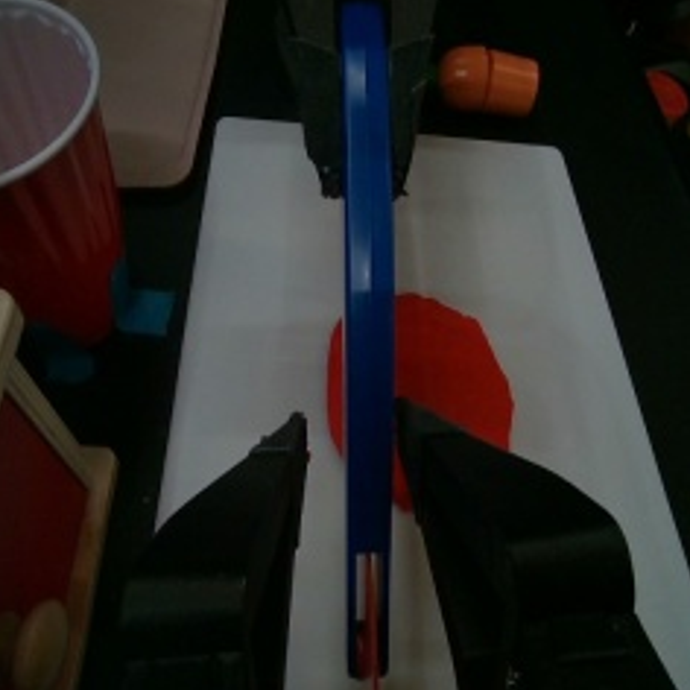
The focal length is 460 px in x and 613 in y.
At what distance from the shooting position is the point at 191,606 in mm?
69

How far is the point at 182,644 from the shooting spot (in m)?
0.069

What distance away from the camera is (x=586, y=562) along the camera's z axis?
7.2 centimetres

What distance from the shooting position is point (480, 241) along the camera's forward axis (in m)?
0.294

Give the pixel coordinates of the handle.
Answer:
(364, 299)

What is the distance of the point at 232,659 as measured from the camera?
69 mm

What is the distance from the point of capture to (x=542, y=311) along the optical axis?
27.6 cm

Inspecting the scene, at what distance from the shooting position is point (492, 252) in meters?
0.291

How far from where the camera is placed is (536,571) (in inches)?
2.80
